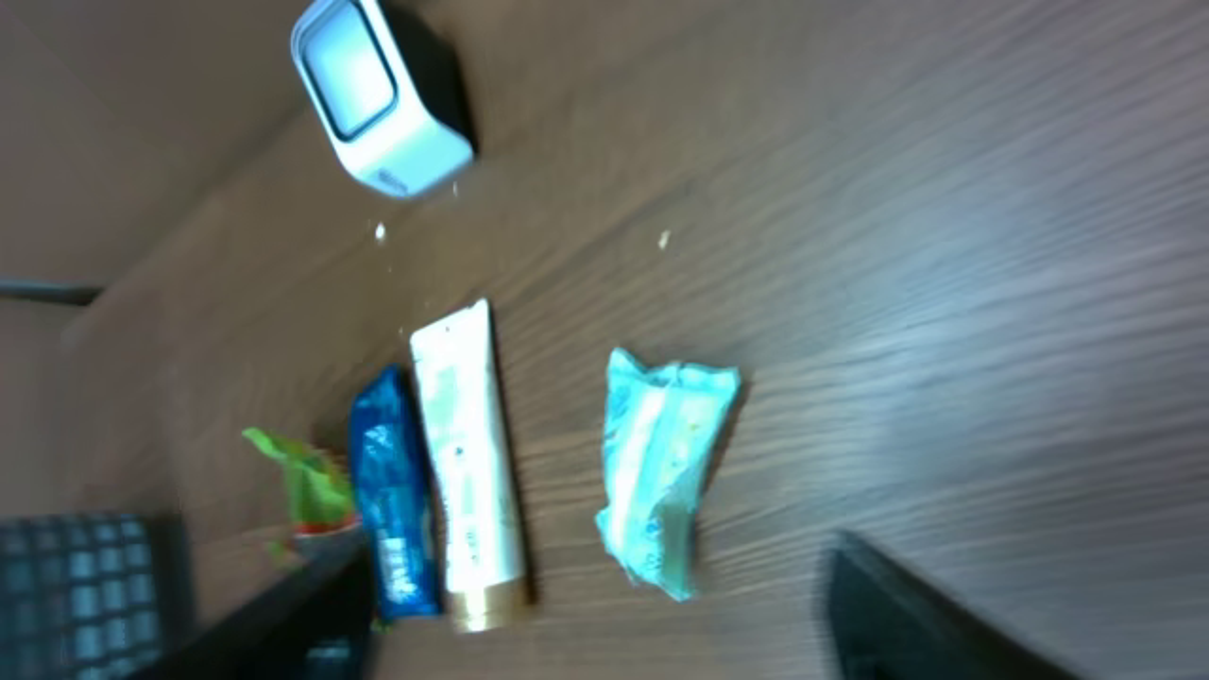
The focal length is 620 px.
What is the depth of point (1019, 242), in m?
0.271
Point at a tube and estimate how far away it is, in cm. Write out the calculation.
Location: (450, 342)
Endpoints: (449, 316), (491, 627)
Apparent span = sqrt((491 - 449)**2 + (627 - 316)**2) = 314 px
Actual span ~ 21.2 cm
Depth = focal length * actual span / apparent span = 620 * 21.2 / 314 = 41.9 cm
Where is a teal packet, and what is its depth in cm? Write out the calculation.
Location: (669, 399)
Endpoints: (637, 581), (676, 363)
Apparent span = sqrt((676 - 637)**2 + (581 - 363)**2) = 221 px
Actual span ~ 11.8 cm
Depth = focal length * actual span / apparent span = 620 * 11.8 / 221 = 33.1 cm
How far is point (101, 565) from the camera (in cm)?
58.5
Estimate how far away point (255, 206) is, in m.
0.630
